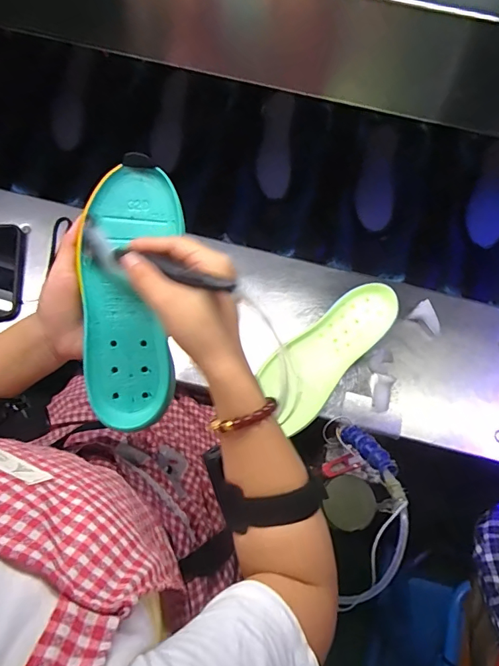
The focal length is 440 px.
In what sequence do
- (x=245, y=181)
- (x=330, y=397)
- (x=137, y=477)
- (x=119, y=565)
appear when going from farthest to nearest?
(x=245, y=181) → (x=330, y=397) → (x=137, y=477) → (x=119, y=565)

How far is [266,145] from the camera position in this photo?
779 millimetres

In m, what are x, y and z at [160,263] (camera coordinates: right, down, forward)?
(-0.065, -0.051, 0.323)

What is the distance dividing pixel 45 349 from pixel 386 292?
18.37 inches

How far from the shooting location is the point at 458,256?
0.762 m

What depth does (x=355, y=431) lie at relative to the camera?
567 millimetres

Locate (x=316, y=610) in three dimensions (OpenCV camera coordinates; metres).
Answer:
(0.046, 0.192, 0.308)

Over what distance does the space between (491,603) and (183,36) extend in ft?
2.867

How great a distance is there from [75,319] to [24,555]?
214 mm

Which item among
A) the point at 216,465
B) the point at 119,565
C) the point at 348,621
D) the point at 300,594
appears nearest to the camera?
the point at 119,565

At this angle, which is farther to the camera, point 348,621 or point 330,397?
point 348,621

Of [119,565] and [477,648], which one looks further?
[477,648]

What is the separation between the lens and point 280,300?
0.692 meters

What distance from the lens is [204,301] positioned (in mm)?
297

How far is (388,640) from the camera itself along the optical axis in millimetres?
1044

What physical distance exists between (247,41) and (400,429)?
1.782ft

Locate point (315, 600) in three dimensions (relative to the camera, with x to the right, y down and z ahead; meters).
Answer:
(0.046, 0.186, 0.309)

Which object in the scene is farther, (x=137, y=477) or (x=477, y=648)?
(x=477, y=648)

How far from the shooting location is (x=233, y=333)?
300mm

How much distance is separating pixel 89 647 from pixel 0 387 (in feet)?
0.899

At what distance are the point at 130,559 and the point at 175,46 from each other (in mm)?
538

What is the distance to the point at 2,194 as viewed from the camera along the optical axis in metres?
0.744

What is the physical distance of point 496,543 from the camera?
2.396 ft
